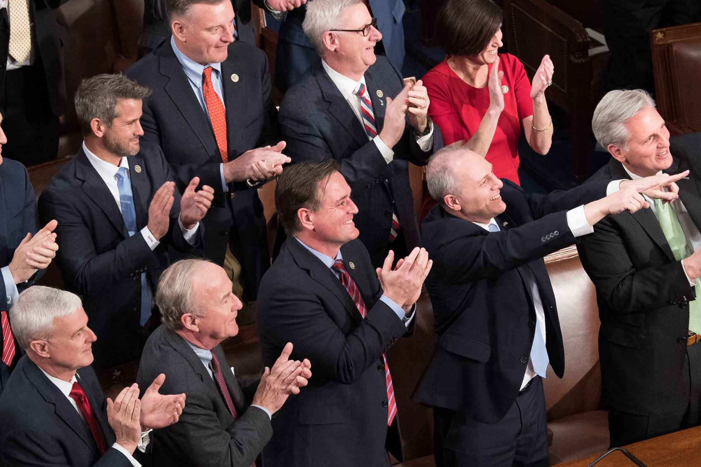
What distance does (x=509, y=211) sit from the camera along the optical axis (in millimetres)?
9512

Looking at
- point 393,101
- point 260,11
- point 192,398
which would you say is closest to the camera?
point 192,398

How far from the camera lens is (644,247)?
895 cm

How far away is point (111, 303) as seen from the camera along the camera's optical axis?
9810 mm

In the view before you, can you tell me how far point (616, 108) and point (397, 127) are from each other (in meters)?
1.05

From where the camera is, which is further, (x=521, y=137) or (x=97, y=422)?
(x=521, y=137)

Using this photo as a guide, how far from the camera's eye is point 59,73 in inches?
462

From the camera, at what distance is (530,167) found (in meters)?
14.2

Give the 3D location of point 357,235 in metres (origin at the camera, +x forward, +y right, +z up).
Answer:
(8.91, 0.02, 0.00)

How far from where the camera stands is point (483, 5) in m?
10.1

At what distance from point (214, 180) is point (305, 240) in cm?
180

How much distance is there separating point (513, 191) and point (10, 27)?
2.48 m

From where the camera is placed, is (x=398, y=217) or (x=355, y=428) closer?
(x=355, y=428)

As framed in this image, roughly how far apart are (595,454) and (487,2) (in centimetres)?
139

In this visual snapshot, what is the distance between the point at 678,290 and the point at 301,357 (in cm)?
109

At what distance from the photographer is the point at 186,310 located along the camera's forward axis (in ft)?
25.8

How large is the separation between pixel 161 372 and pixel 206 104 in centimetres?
253

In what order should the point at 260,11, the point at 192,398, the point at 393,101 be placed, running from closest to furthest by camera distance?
the point at 192,398 < the point at 393,101 < the point at 260,11

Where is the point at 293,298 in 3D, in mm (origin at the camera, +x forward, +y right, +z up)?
(8254, -139, -160)

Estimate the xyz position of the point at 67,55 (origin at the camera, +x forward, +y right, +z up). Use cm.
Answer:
(1264, -106, 67)

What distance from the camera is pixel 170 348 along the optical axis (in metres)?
7.90

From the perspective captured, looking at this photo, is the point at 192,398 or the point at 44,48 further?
the point at 44,48

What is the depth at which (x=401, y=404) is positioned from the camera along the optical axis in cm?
1023
